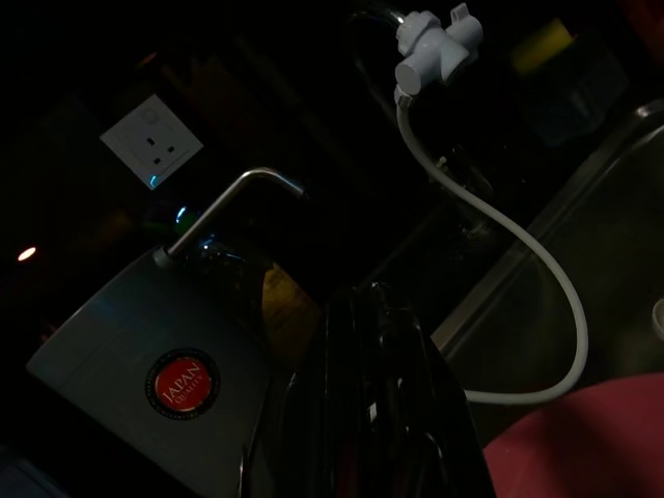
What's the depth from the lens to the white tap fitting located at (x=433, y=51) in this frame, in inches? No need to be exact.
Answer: 14 inches.
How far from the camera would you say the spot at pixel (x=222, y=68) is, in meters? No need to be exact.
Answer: 0.53 meters.
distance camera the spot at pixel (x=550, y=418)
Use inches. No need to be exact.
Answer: 8 inches.
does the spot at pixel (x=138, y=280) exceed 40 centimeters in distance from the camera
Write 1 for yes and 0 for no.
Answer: 0
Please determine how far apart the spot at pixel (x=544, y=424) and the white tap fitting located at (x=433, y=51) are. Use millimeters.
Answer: 294 millimeters.
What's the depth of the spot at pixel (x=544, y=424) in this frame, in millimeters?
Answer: 196 millimeters.
